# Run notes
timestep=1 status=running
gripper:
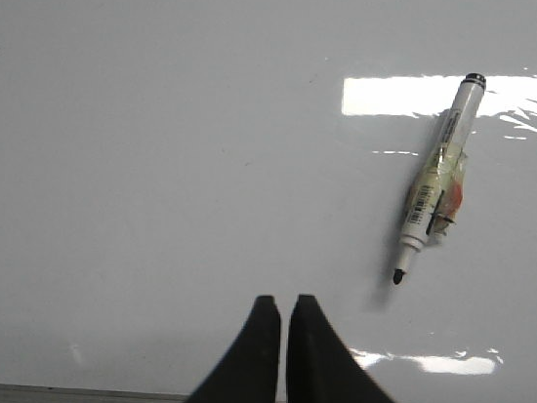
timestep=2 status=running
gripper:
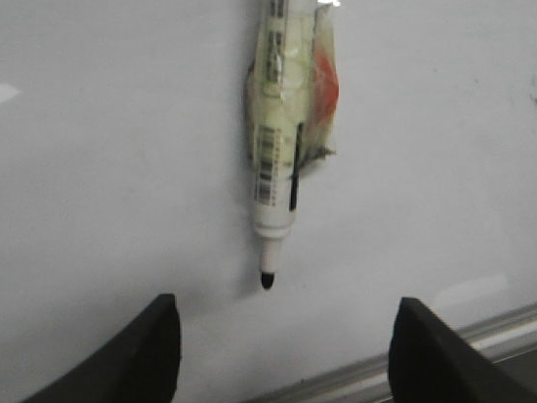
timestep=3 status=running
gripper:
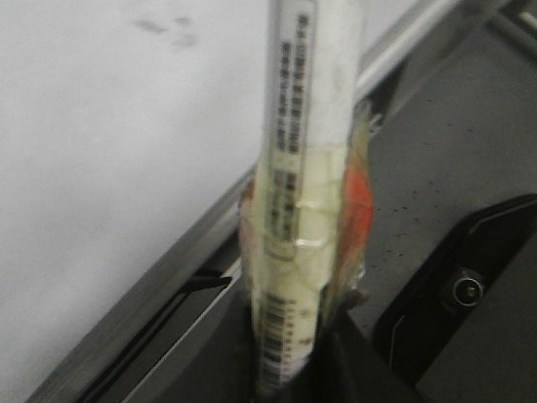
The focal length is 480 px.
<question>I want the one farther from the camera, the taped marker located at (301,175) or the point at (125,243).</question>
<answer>the point at (125,243)</answer>
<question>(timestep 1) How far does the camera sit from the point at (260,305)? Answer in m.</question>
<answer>0.108 meters</answer>
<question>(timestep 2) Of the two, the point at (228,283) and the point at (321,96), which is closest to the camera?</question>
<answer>the point at (321,96)</answer>
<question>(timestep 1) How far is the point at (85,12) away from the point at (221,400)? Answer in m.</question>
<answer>0.328 meters</answer>
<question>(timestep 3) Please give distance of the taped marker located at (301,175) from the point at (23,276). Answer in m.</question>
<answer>0.166 meters</answer>
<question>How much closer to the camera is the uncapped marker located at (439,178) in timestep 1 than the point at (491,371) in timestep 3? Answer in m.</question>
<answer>0.403 meters</answer>
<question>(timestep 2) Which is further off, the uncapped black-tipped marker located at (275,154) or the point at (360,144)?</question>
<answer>the point at (360,144)</answer>
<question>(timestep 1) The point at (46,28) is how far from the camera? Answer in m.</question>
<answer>0.331 meters</answer>
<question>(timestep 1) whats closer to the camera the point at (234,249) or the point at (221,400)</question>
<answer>the point at (221,400)</answer>
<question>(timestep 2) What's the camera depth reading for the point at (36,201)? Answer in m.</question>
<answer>0.162 meters</answer>
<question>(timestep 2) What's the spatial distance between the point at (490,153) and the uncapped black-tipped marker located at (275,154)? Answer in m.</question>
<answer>0.088 meters</answer>
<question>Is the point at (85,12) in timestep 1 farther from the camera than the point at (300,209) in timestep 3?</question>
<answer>yes</answer>
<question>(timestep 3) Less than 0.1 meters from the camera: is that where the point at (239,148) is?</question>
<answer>no</answer>
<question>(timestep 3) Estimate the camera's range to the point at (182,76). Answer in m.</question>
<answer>0.199 meters</answer>
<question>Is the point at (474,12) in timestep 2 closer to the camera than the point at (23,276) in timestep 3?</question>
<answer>yes</answer>
